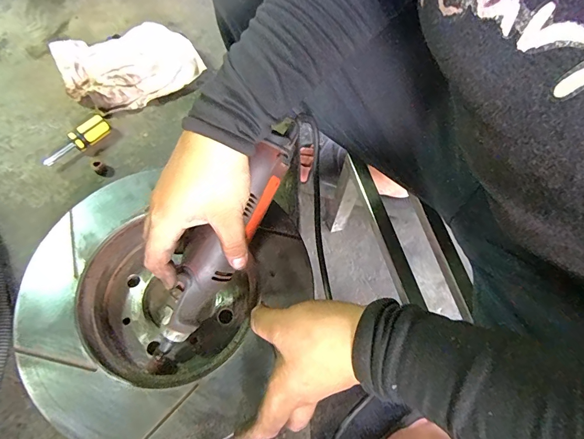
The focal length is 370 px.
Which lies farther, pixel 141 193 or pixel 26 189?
pixel 26 189

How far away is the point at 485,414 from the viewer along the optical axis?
17.6 cm

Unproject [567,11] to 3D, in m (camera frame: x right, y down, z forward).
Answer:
(0.098, -0.073, 0.131)

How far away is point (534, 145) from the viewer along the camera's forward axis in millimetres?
155

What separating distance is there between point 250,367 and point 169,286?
0.314ft

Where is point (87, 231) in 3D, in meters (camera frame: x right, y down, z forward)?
(-0.192, 0.012, 0.350)

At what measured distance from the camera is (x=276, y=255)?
0.353m

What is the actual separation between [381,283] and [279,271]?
331 millimetres

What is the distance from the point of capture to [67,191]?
41.9 cm

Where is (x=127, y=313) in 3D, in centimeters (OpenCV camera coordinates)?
(-16.0, 9.1, 36.0)

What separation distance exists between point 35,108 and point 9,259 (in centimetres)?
19.6

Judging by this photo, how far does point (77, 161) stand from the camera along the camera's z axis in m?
0.432

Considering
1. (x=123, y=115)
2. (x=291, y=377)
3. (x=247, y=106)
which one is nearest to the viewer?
(x=291, y=377)

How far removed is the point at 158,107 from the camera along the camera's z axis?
1.542 ft

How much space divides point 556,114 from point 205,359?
309 mm

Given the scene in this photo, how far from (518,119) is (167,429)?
0.310 meters

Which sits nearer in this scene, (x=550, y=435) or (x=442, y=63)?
(x=550, y=435)

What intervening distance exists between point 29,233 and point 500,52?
0.451 m

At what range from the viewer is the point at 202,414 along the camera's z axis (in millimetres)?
294

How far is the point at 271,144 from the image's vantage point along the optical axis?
0.309 m

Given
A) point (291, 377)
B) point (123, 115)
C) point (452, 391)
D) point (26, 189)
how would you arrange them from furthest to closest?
1. point (123, 115)
2. point (26, 189)
3. point (291, 377)
4. point (452, 391)

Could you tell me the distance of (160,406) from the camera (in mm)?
293

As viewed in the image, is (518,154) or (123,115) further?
(123,115)
